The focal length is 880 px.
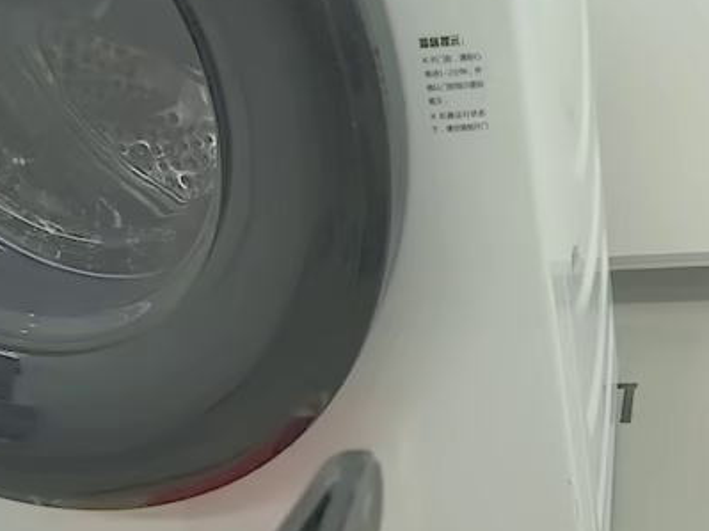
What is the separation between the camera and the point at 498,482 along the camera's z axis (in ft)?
1.645

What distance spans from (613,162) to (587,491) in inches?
22.11

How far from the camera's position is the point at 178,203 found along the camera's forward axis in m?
0.513

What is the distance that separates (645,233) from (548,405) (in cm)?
62.2

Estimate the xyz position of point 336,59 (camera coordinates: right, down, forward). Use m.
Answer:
(-0.006, -0.081, 0.389)

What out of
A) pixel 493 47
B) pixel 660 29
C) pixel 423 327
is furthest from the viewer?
pixel 660 29

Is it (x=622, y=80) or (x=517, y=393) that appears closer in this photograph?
(x=517, y=393)

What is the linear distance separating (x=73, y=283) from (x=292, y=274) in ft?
0.611

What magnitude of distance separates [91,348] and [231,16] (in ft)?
0.721

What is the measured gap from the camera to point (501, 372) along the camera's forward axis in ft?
1.542

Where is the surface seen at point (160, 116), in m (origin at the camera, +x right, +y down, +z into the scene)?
(-0.097, -0.073, 0.501)

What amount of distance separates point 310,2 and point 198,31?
0.192ft

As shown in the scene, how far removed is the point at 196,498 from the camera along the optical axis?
1.831ft

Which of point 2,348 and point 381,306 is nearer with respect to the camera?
point 381,306

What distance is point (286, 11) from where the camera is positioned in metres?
0.392

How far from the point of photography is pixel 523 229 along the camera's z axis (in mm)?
436

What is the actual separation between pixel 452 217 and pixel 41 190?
25.1 centimetres

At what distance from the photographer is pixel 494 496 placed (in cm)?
50.7

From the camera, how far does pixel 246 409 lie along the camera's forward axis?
0.472 metres

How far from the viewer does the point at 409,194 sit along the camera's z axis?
0.444 m

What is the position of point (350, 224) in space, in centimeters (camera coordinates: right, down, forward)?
(-0.1, -1.7, 41.2)

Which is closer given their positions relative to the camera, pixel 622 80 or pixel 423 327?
pixel 423 327

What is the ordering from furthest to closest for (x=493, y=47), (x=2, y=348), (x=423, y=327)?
(x=2, y=348) > (x=423, y=327) > (x=493, y=47)
